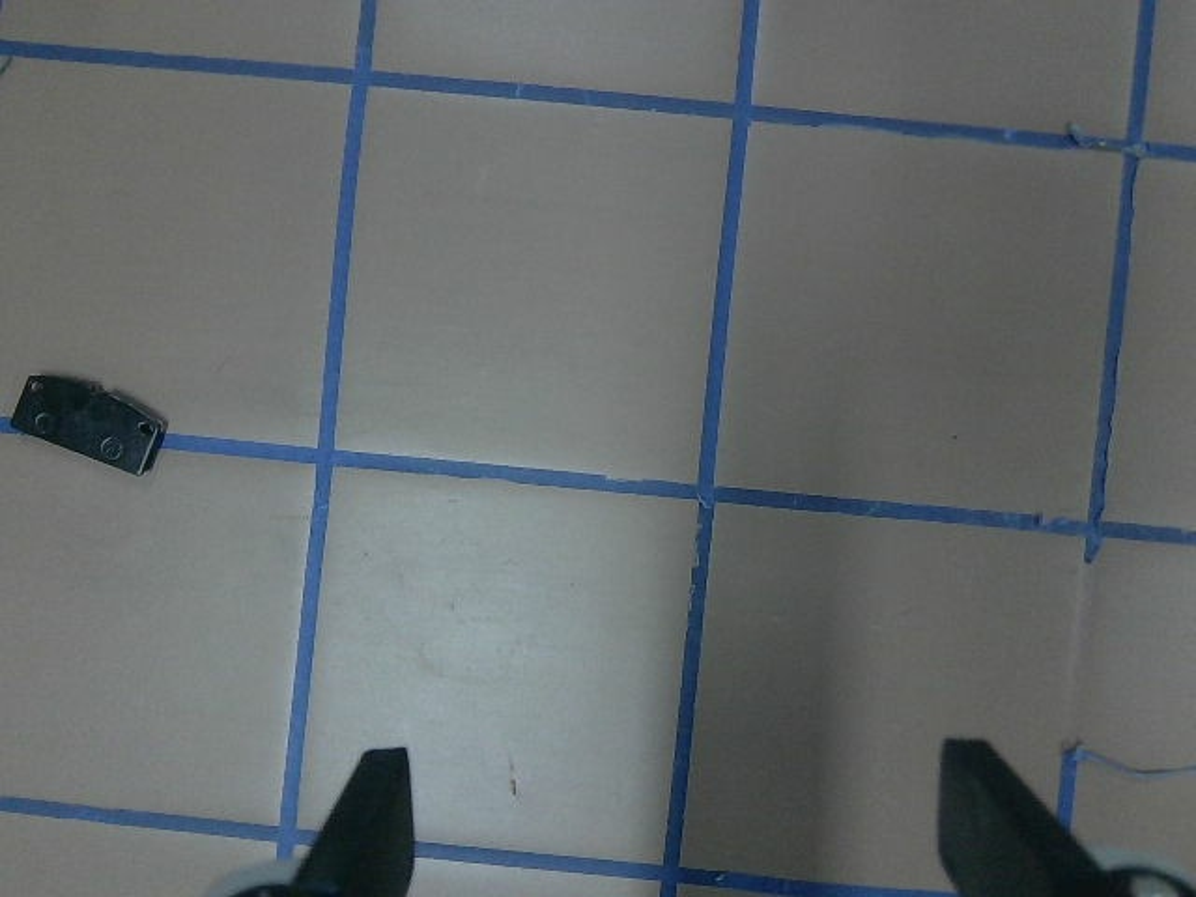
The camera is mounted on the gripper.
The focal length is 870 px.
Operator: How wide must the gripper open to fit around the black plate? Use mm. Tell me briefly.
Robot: I'd estimate 42 mm.
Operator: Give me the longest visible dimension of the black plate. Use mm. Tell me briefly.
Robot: Estimated 92 mm.
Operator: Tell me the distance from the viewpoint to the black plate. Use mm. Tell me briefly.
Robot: Depth: 534 mm.
